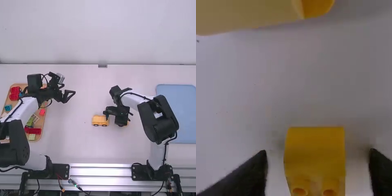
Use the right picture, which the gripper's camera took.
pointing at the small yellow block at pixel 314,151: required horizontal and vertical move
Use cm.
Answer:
0.2 centimetres left and 1.6 centimetres up
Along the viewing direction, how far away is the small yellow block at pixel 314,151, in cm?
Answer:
7.8 centimetres
